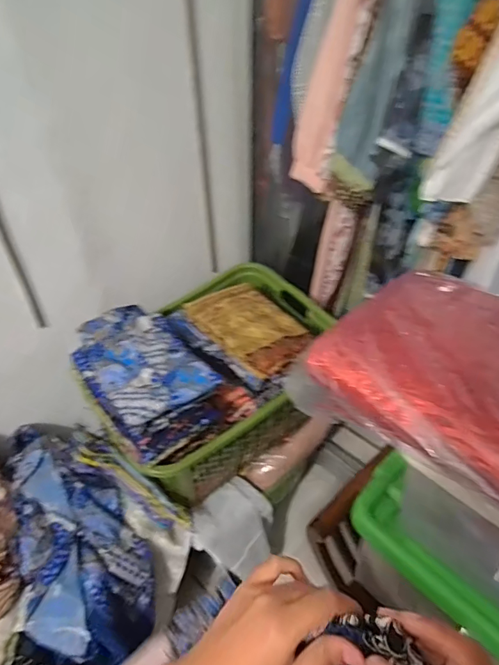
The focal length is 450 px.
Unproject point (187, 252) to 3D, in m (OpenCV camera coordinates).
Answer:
(-0.164, -0.211, 1.184)

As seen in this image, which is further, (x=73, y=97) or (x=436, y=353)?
(x=73, y=97)

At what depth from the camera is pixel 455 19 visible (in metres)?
0.75

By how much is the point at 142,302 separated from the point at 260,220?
385 millimetres

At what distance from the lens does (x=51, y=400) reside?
1.04m

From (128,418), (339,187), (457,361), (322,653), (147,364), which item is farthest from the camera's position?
(339,187)

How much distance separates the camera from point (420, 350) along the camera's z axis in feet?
2.11

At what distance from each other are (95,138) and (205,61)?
0.31 metres

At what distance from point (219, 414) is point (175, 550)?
359 mm

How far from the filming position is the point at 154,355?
893mm

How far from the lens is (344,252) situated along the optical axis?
1111 millimetres

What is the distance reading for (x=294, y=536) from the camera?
1.46 m

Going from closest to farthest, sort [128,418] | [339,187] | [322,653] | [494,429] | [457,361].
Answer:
[322,653] < [494,429] < [457,361] < [128,418] < [339,187]

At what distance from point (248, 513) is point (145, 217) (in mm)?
781

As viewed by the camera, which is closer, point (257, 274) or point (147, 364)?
point (147, 364)

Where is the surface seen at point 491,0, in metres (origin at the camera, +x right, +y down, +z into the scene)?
(0.373, -0.512, 0.688)

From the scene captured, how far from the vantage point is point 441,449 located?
0.56m

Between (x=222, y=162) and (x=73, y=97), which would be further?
(x=222, y=162)

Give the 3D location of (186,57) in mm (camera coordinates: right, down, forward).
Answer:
(-132, -576, 931)

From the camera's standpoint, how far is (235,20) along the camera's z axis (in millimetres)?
920

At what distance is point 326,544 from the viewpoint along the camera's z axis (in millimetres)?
920

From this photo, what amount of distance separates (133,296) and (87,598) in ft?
2.14

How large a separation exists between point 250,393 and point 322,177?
0.51 meters
